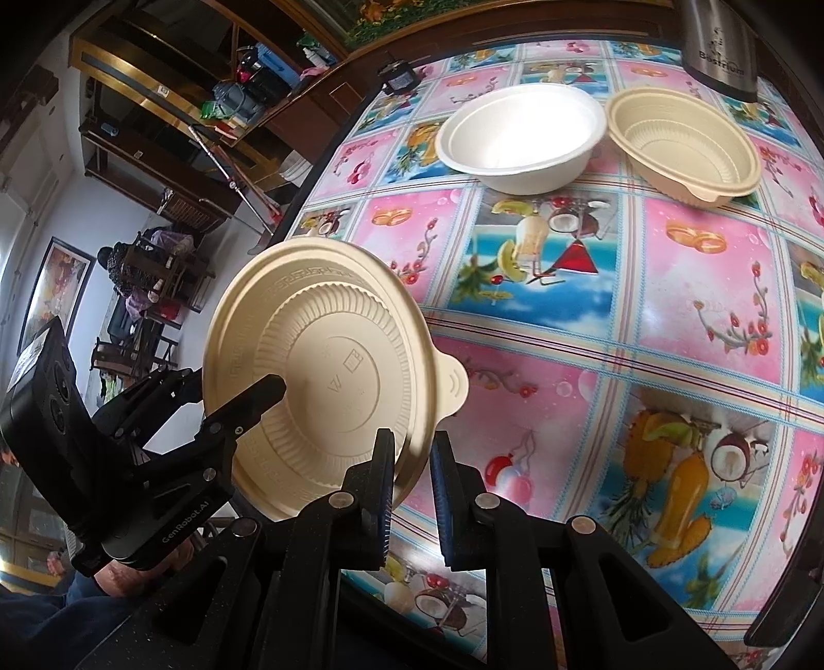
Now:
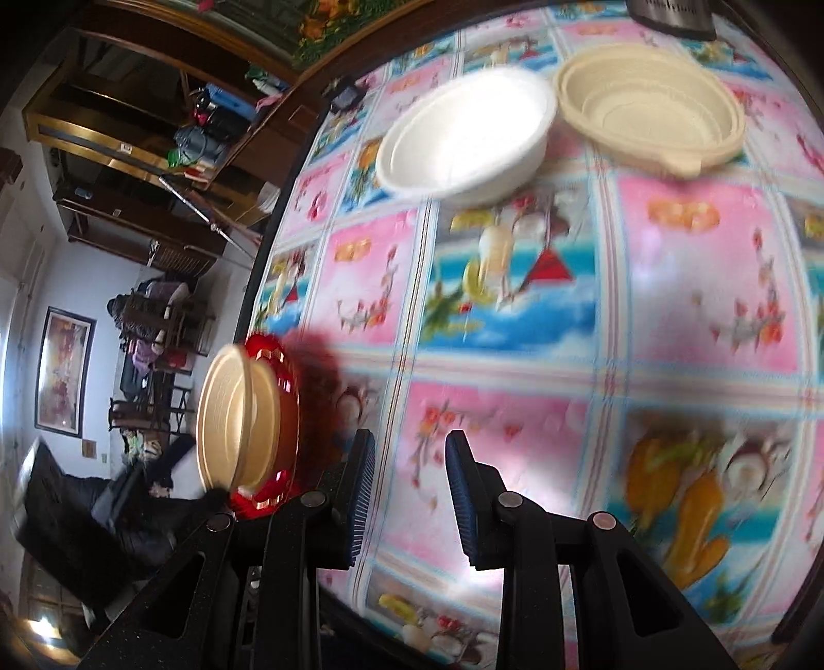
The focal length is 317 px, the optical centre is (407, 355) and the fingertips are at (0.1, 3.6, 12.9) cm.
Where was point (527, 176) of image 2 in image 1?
[568, 180]
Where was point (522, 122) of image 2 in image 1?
[571, 134]
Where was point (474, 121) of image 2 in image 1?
[527, 125]
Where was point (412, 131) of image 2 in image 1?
[473, 119]
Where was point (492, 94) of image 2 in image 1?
[548, 105]
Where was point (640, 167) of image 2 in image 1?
[665, 192]
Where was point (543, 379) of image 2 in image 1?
[560, 349]
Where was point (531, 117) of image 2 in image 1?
[581, 131]
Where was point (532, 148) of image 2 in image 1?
[578, 157]
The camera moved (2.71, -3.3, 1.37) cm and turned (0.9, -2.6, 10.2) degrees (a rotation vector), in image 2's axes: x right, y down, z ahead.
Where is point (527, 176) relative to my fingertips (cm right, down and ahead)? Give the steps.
Same point in image 1: (568, 180)
Lens distortion: too large to triangulate
Depth by eye ≈ 17.7 cm
Right of the camera ≈ 8.0 cm
Down from the camera ≈ -12.0 cm
Offset = (right, down, depth) - fingertips = (8.0, -12.0, 17.7) - (0.1, 3.6, 12.9) = (7.9, -15.6, 4.8) cm
If I closed now, would that point be between the fingertips? no
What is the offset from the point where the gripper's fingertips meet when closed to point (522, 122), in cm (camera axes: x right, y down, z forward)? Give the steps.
Same point in image 1: (571, 134)
Lens distortion: too large to triangulate
Depth by eye ≈ 18.2 cm
Right of the camera ≈ 8.8 cm
Down from the camera ≈ -17.8 cm
Offset = (right, down, depth) - fingertips = (8.8, -17.8, 18.2) - (0.1, 3.6, 12.9) = (8.7, -21.4, 5.3) cm
If I closed now, would that point be between the fingertips? no
